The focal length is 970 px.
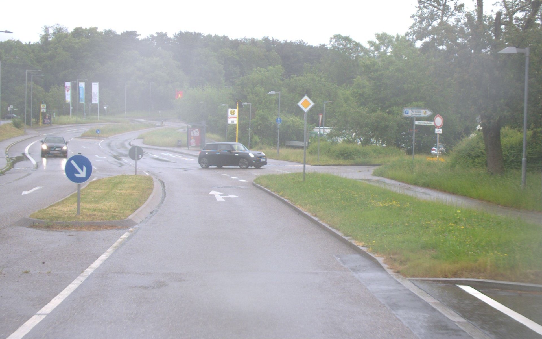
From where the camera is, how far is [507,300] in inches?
410

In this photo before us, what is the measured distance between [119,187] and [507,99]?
12.6 metres

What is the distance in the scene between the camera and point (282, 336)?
823 centimetres

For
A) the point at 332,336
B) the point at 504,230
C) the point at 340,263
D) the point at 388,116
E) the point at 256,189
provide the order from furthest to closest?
the point at 388,116, the point at 256,189, the point at 504,230, the point at 340,263, the point at 332,336

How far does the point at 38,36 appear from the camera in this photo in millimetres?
19338

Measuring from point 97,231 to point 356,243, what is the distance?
18.7 feet

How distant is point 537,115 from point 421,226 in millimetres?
15902

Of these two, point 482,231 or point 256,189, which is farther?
point 256,189

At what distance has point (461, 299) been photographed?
37.0 ft

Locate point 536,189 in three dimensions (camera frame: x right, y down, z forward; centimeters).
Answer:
(678, 59, 2455)

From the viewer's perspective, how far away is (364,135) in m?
60.1

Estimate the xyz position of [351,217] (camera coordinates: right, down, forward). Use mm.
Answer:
(1628, 1005, 19068)

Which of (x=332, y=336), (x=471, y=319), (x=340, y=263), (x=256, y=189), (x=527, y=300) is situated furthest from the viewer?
(x=256, y=189)

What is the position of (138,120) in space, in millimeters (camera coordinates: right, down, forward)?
(-2660, -918, 19686)

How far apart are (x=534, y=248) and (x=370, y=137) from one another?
4729 cm

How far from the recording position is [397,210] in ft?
65.0

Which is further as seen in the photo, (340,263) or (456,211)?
(456,211)

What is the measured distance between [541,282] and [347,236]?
20.9 feet

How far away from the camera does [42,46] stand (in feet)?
63.8

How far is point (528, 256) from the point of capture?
11.7 meters

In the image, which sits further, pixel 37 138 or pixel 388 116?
pixel 388 116

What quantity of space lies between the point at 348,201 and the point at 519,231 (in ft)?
30.2

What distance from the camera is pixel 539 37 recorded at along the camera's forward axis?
29.7 m
